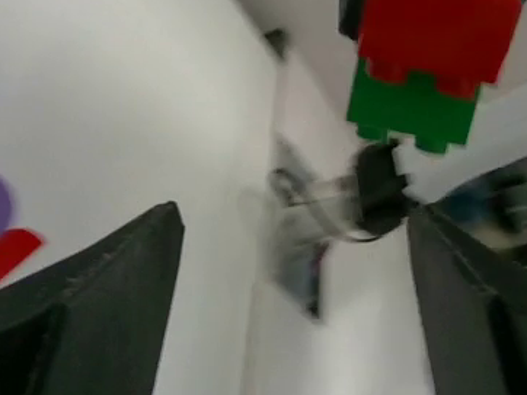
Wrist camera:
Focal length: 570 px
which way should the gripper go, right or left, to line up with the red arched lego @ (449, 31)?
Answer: right
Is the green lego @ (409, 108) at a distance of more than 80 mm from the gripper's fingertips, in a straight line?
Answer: nope
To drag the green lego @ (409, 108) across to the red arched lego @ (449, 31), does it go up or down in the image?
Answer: up
